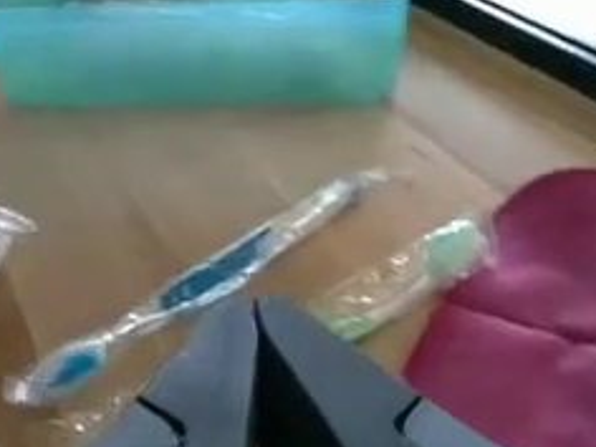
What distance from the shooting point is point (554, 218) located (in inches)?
14.52

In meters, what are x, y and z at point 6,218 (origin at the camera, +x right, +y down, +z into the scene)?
(-0.140, -0.002, 0.379)

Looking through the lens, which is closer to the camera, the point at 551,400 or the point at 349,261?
the point at 551,400

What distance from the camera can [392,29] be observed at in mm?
437

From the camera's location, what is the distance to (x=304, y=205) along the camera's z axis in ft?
1.261

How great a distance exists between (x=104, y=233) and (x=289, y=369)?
31.4cm

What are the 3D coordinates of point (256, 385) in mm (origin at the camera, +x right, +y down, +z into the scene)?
(-4, 16, 81)

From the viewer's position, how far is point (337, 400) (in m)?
0.076

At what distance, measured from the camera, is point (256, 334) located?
92 mm

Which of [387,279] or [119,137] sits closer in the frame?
[387,279]

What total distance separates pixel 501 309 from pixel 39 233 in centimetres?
21.1

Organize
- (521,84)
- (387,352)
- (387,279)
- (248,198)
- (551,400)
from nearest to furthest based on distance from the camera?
(551,400) < (387,352) < (387,279) < (248,198) < (521,84)

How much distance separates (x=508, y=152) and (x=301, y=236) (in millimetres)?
123

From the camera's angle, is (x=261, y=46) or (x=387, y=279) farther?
(x=261, y=46)

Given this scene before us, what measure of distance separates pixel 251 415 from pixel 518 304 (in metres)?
0.276

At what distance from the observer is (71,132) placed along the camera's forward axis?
458 mm

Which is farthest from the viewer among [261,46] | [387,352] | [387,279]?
[261,46]

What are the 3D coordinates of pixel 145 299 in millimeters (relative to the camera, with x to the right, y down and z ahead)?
(-66, 32, 345)

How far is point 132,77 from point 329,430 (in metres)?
0.422

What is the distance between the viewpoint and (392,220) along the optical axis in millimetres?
385

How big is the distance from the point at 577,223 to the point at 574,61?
145mm

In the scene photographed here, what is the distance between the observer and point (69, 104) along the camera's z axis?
0.483 m

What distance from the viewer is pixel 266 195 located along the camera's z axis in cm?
40.4
